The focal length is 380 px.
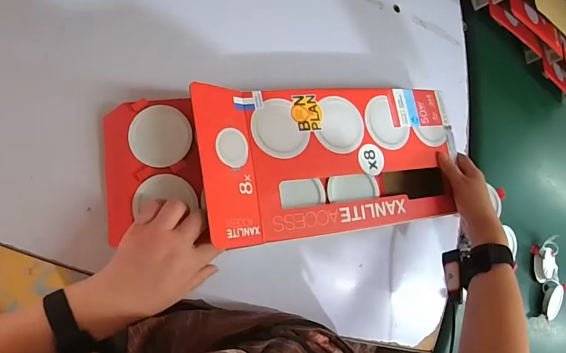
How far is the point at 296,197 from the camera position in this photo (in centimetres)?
44.7

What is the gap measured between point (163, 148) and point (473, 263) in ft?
1.359

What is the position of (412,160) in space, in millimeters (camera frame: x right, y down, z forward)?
(183, -24, 511)

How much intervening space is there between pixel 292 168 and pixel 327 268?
15.1 centimetres

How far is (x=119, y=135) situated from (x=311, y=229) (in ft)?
0.820

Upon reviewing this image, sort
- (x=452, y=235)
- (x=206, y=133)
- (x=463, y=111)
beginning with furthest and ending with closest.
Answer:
(x=463, y=111)
(x=452, y=235)
(x=206, y=133)

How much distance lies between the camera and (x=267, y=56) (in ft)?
1.757

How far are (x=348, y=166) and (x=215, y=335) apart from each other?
0.844ft

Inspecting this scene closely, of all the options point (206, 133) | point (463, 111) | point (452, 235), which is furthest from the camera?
point (463, 111)

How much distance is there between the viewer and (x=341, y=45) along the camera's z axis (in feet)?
1.914

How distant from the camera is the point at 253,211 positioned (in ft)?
1.362

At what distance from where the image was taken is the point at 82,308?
0.964 feet

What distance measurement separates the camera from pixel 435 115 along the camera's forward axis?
0.538 m

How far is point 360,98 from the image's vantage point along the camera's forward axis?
1.640 ft

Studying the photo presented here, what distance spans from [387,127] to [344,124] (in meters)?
0.069

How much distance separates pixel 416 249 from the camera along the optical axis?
55.9cm

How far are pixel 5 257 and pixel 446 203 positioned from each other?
124.0cm

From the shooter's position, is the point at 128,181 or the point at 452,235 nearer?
the point at 128,181

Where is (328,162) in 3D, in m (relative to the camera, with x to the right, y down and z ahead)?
(0.057, -0.017, 0.469)

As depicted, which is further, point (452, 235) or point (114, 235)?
point (452, 235)

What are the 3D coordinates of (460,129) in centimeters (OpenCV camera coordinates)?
(32.9, -8.7, 63.4)

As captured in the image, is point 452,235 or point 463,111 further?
point 463,111

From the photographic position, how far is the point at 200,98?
389mm
